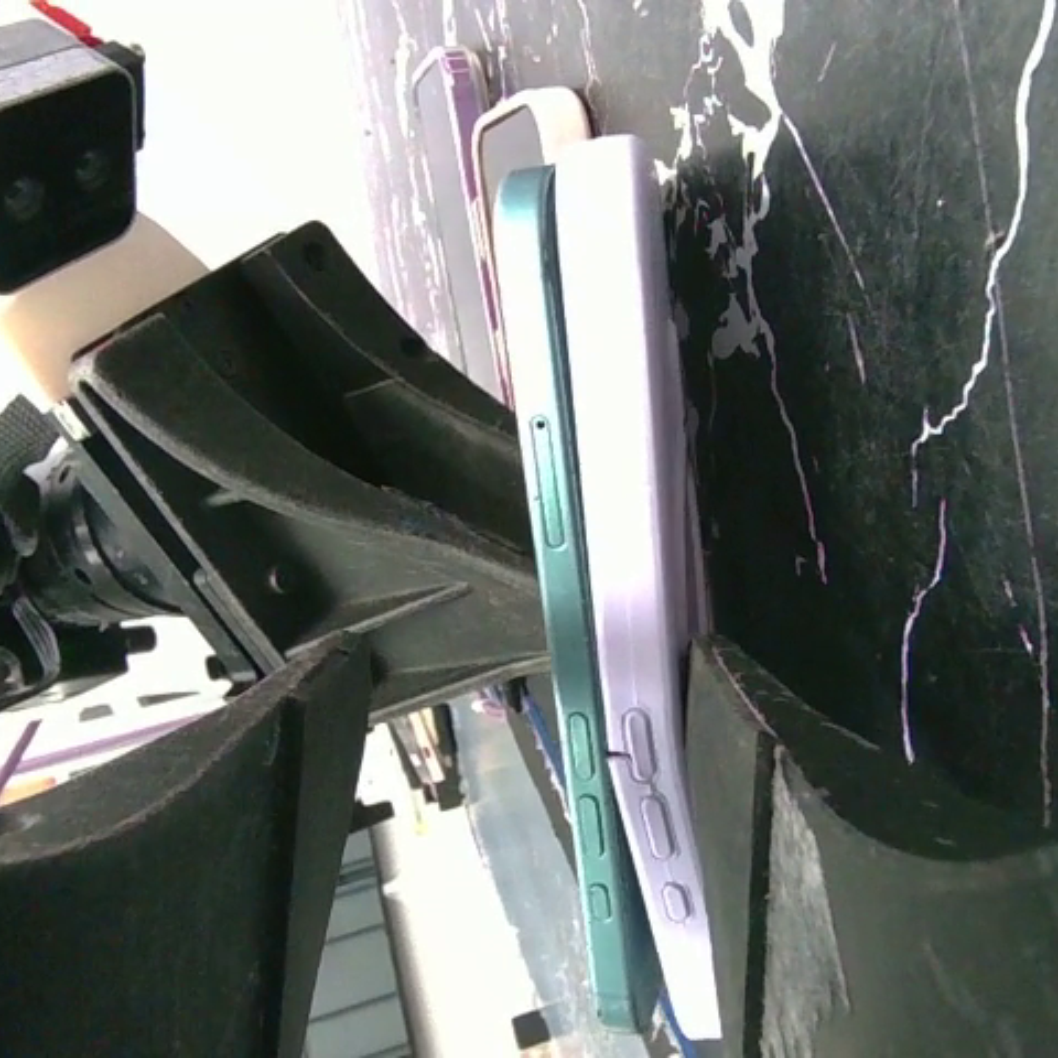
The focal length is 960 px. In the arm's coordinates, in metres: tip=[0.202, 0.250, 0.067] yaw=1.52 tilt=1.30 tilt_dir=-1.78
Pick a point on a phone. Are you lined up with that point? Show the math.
Phone: pixel (624, 968)
Spot straight below the gripper: (820, 586)
Error right in the image ≈ 0.032 m (measured parallel to the ground, though from here the point appears left of the landing spot)
Error up in the image ≈ -0.046 m
Image right, in the arm's axes = (cos(yaw), sin(yaw)) = (cos(1.52), sin(1.52)) = (0.051, 0.999)
Image up, in the arm's axes = (-sin(yaw), cos(yaw)) = (-0.999, 0.051)
Move = error right · image right + error up · image up = 0.032 · (0.051, 0.999) + (-0.046) · (-0.999, 0.051) = (0.048, 0.030) m
Goal = tip + move = (0.202, 0.250) + (0.048, 0.030) = (0.250, 0.280) m
Length of the move = √(0.048² + 0.030²) = 0.057 m
Lined up (within 0.02 m)? 0.057 ≥ 0.02, so no
